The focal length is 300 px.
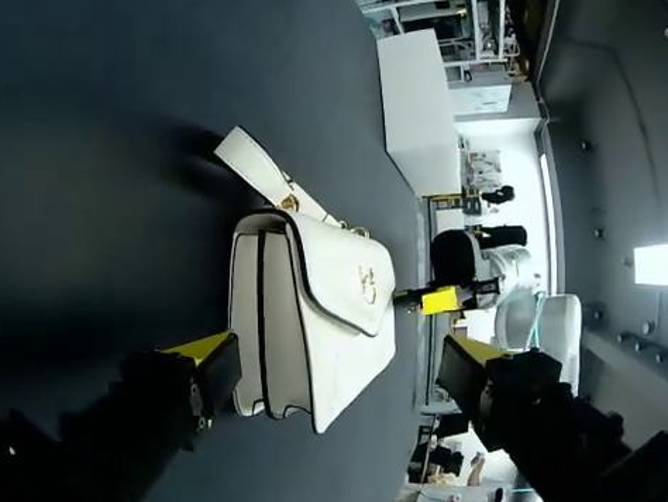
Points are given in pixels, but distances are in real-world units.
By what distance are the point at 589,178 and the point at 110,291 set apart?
18.673 feet

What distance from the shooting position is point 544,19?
258.7 centimetres

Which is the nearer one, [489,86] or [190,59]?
[190,59]

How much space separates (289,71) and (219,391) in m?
0.279

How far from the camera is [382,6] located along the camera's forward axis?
2390mm

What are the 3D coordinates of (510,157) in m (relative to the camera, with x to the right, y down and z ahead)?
(3.569, -1.853, 5.042)

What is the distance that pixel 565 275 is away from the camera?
416.2 centimetres

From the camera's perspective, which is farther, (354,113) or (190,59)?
(354,113)

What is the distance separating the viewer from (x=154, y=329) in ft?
0.434

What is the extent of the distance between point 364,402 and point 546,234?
596.6cm

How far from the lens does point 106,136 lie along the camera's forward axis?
10.4cm

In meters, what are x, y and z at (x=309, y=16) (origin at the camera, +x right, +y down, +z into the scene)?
(-0.033, -0.295, 0.290)

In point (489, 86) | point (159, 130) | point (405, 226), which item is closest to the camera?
point (159, 130)

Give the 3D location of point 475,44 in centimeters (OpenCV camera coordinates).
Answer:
(186.6, -269.6, 290.1)

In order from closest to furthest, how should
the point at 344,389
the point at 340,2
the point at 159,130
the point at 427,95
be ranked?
the point at 159,130 < the point at 344,389 < the point at 340,2 < the point at 427,95

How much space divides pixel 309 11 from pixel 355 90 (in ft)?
0.549

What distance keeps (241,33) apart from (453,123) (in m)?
0.466

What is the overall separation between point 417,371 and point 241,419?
2.712 feet

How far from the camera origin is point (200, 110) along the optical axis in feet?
0.526

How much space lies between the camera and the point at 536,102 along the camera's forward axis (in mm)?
4187

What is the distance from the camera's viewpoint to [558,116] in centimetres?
387.5

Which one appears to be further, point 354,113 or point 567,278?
point 567,278

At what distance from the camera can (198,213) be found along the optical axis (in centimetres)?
16.4
